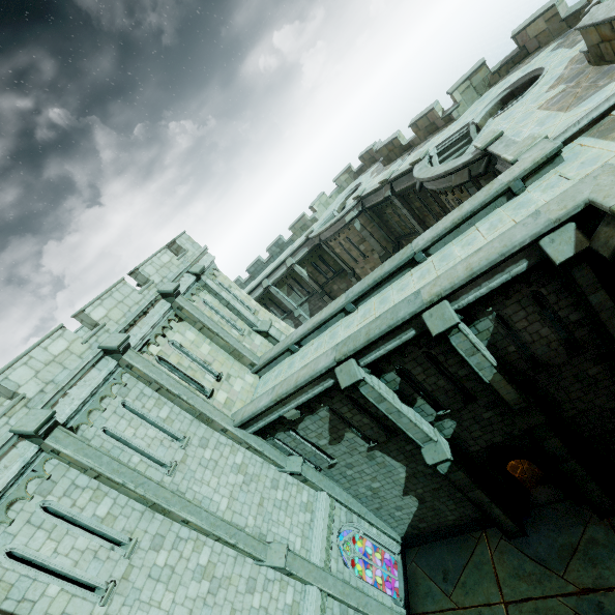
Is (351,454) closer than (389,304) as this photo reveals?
No

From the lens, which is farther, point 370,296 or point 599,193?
point 370,296

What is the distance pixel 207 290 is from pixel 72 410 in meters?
8.26

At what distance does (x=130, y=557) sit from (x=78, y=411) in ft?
13.8

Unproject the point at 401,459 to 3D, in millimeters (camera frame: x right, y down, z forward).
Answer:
(3649, 5902, 12680)

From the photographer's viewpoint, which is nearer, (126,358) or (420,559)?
(126,358)

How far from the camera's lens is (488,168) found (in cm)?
1346

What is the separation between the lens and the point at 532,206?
29.2 feet

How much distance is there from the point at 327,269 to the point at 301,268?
252 centimetres

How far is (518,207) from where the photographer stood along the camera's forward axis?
30.9ft

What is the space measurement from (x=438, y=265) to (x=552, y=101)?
758 centimetres

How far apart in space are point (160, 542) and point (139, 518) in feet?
3.00

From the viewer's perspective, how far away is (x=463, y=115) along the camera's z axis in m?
19.4

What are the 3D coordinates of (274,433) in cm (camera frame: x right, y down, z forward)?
(-128, 499, 1307)

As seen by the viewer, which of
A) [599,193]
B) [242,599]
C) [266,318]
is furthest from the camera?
[266,318]

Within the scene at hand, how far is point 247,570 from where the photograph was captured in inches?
406

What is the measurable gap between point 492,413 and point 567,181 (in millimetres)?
7171

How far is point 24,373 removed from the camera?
9.22m

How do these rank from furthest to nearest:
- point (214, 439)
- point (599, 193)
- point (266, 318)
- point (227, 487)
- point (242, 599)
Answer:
point (266, 318) → point (214, 439) → point (227, 487) → point (242, 599) → point (599, 193)

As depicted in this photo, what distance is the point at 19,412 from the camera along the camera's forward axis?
28.4ft

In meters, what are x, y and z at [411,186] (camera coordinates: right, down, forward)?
(6.59, -7.59, 20.87)

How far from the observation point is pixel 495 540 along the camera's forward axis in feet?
42.0

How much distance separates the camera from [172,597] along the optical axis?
876 centimetres
